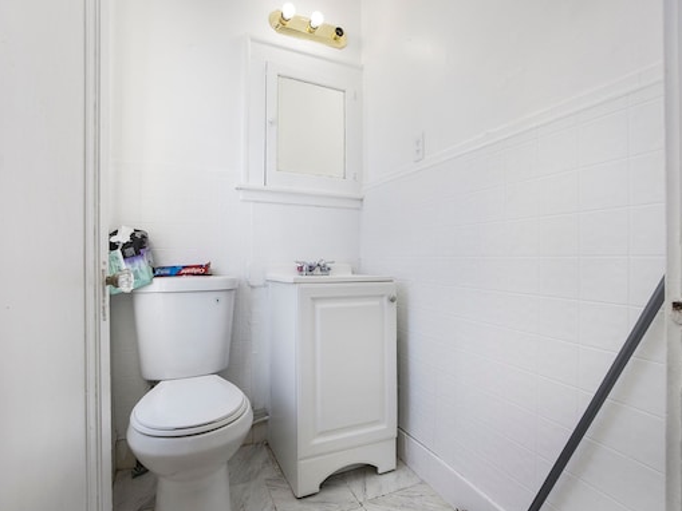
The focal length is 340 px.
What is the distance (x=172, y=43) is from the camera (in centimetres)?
151

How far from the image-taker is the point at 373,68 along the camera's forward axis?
1762 millimetres

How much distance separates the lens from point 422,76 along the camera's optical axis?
1.41 m

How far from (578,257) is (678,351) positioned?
66 cm

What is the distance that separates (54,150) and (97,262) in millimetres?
222

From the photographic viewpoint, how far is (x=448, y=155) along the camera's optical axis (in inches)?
50.1

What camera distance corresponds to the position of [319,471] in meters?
1.27

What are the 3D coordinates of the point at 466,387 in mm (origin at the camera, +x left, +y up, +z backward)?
(-437, -459, -1180)

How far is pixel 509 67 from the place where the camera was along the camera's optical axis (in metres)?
1.04

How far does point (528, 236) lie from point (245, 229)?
120 cm

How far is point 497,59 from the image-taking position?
1.08m

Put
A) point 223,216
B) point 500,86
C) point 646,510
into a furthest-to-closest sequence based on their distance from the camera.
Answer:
1. point 223,216
2. point 500,86
3. point 646,510

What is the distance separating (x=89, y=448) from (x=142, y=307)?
845 mm

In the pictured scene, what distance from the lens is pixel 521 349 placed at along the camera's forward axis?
99cm

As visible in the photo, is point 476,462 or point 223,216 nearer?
point 476,462

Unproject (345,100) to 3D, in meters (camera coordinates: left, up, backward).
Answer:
(-0.02, 0.84, -1.83)

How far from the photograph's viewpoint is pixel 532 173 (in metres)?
0.97

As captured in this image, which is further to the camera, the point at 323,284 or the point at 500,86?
the point at 323,284

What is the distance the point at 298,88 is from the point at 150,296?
123cm

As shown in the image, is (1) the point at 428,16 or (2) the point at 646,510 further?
(1) the point at 428,16

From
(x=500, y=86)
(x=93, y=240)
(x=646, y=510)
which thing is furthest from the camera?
(x=500, y=86)

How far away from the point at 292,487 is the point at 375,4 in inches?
88.2

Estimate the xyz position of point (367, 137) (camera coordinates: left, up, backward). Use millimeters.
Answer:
(-144, 641, -1817)
